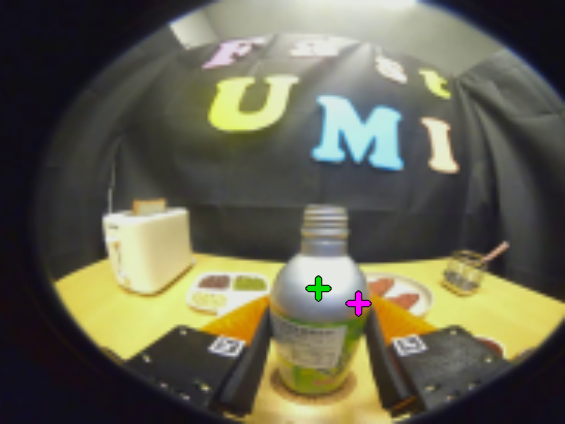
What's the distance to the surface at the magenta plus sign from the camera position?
roughly 8.5 cm
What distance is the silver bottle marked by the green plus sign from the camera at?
roughly 8.8 cm
